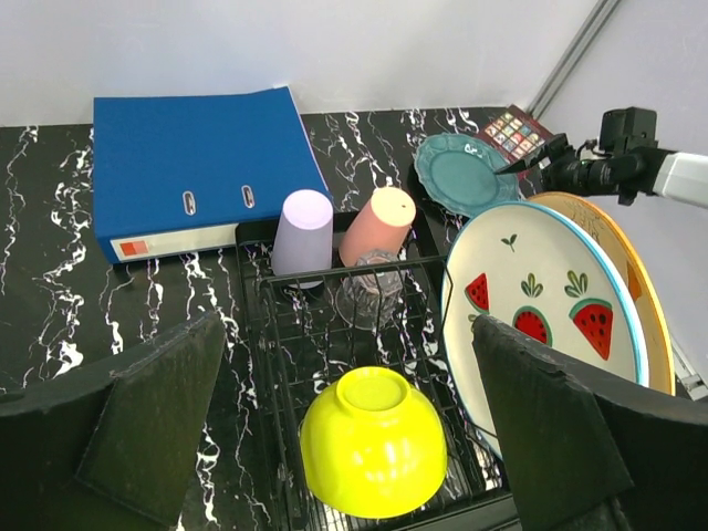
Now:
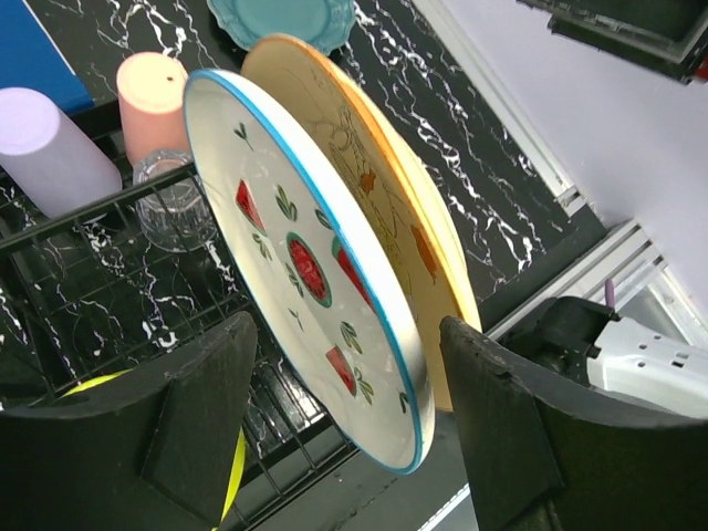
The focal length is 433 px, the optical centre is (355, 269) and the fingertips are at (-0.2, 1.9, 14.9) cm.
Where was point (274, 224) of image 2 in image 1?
[508, 302]
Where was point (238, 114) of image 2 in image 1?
[518, 227]
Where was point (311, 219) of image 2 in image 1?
[557, 293]
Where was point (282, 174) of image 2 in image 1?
[541, 264]
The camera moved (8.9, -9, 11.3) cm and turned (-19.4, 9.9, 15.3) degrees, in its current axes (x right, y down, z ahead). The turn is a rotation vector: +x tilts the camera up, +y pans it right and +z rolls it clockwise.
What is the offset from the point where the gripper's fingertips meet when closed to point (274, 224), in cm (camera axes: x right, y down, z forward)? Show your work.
Match in image 1: (508, 302)
Lens distortion: small
Corrected for the turn = (508, 302) rotated by (19.4, -9.9, -15.3) degrees = (417, 123)
Shift in x = 417 − 274 = 143 px
Pixels from centre = 417 − 355 = 62 px
Depth = (focal length × move right − pixels from centre × move ahead) ÷ shift = (433 × 8.9 − 62 × 11.3) ÷ 143 = (3853.7 − 700.6) ÷ 143 = 3153.1 ÷ 143 = 22.0 cm
Right of the camera = (x − centre x) × depth ÷ focal length = (274 − 355) × 22.0 ÷ 433 = -4.1 cm
Down from the camera = (y − centre y) × depth ÷ focal length = (224 − 269) × 22.0 ÷ 433 = -2.3 cm
From the fingertips = (right, down, depth) − fingertips = (-4.1, -2.3, 22.0) − (-0.2, 1.9, 14.9) = (-3.9, -4.2, 7.1) cm
If I closed now, would that point be between the fingertips? no
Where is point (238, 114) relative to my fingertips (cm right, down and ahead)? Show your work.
Match in image 1: (518, 227)
Lens distortion: small
Corrected for the turn = (518, 227) rotated by (19.4, -9.9, -15.3) degrees = (412, 39)
Shift in x = 412 − 238 = 174 px
Pixels from centre = 412 − 355 = 57 px
Depth = (focal length × move right − pixels from centre × move ahead) ÷ shift = (433 × 8.9 − 57 × 11.3) ÷ 174 = (3853.7 − 644.1) ÷ 174 = 3209.6 ÷ 174 = 18.4 cm
Right of the camera = (x − centre x) × depth ÷ focal length = (238 − 355) × 18.4 ÷ 433 = -5.0 cm
Down from the camera = (y − centre y) × depth ÷ focal length = (114 − 269) × 18.4 ÷ 433 = -6.6 cm
From the fingertips = (right, down, depth) − fingertips = (-5.0, -6.6, 18.4) − (-0.2, 1.9, 14.9) = (-4.8, -8.5, 3.5) cm
If I closed now, would that point be between the fingertips? no
